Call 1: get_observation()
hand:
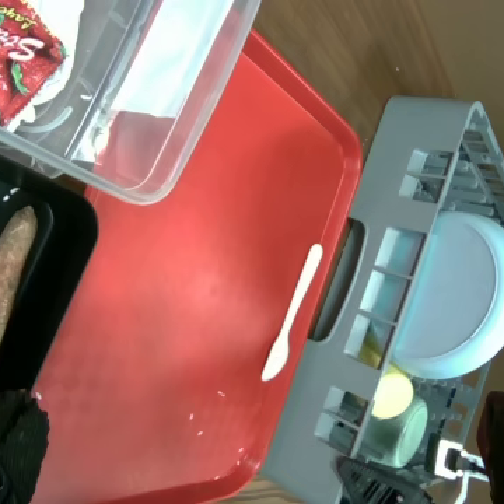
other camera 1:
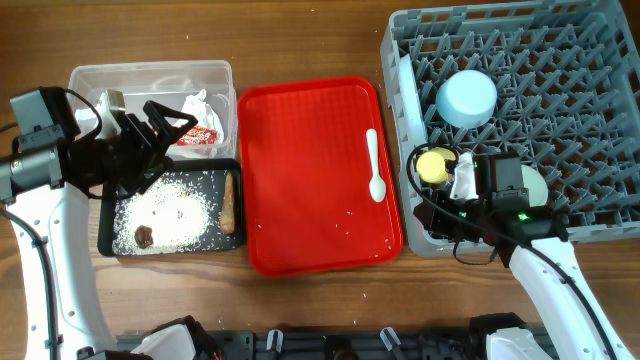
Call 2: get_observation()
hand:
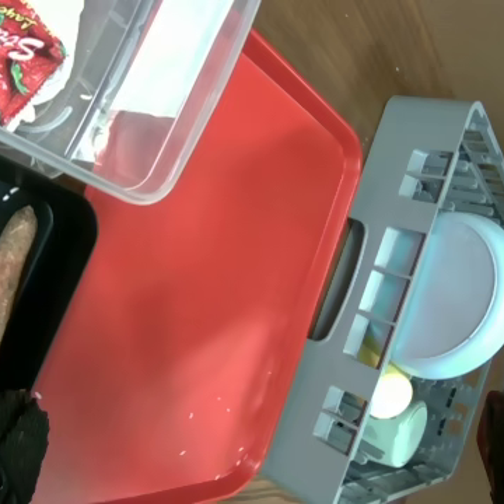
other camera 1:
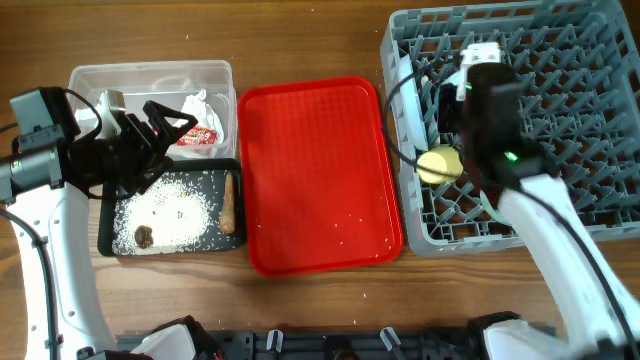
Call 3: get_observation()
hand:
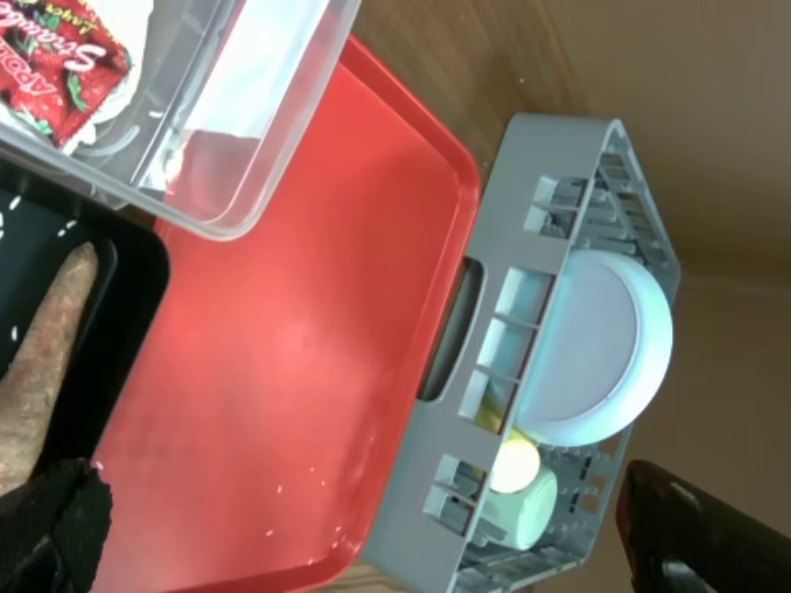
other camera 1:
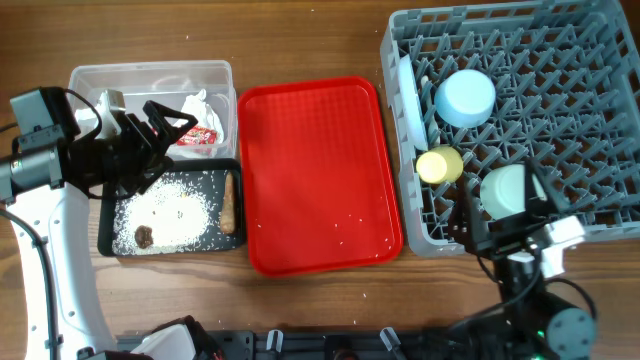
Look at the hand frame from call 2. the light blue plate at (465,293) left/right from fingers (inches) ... right: 7.6
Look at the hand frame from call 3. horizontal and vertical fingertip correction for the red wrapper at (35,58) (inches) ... left: 5.2; up: 2.6
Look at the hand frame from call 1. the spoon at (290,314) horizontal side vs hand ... right
